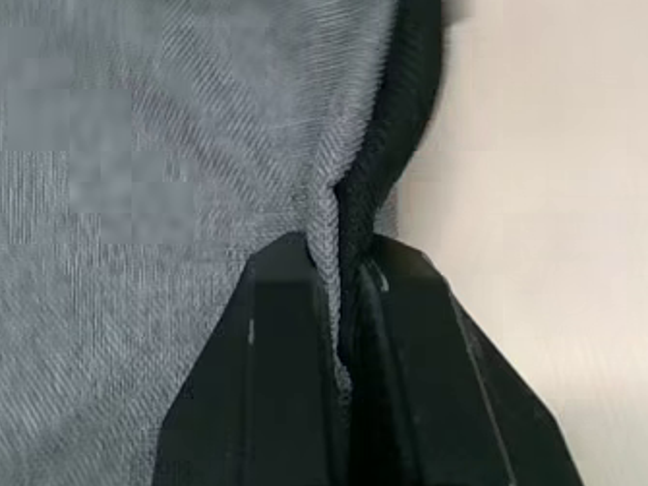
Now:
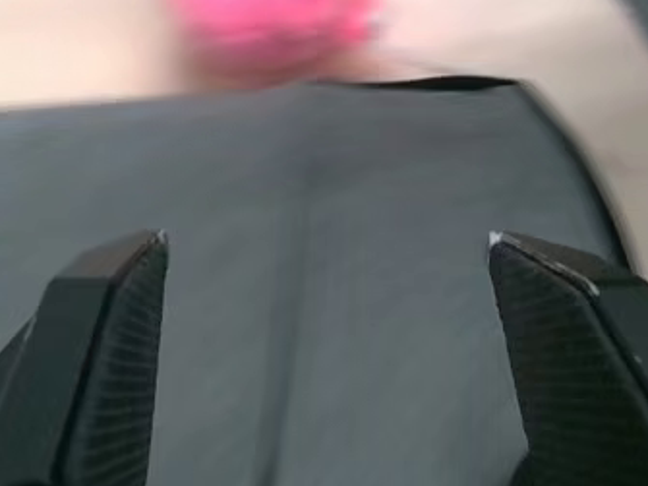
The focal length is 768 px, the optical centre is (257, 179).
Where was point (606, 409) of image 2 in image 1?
on the gripper
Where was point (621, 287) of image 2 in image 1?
on the gripper
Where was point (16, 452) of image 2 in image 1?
on the gripper
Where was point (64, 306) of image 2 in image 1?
on the gripper
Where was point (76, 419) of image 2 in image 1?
on the gripper
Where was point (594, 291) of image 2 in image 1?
on the gripper
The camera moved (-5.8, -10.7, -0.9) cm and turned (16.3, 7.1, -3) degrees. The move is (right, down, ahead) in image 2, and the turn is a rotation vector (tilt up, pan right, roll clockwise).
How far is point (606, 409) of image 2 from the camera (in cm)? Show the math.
Same point in image 1: it moves with the camera, so can't triangulate
Depth by eye: about 6.9 cm
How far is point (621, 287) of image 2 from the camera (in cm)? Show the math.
Same point in image 1: it moves with the camera, so can't triangulate
Depth by eye: about 7.5 cm
